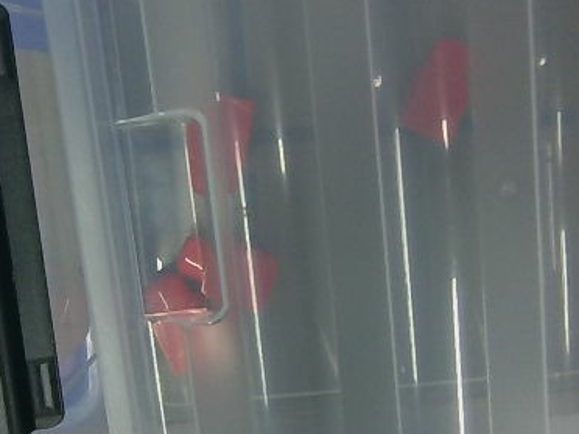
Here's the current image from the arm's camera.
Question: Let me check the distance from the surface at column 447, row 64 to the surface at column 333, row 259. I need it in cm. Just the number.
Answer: 13.5

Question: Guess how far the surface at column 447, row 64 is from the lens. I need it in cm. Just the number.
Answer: 43.5

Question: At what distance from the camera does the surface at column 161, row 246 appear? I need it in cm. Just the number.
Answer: 44.4

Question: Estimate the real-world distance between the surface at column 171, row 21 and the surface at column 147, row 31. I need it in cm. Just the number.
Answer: 1.6

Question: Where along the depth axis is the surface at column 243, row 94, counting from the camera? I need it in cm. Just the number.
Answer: 43.4

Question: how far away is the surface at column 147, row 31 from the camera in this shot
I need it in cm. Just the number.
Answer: 42.6

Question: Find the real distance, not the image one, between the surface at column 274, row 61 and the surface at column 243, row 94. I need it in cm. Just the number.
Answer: 2.7

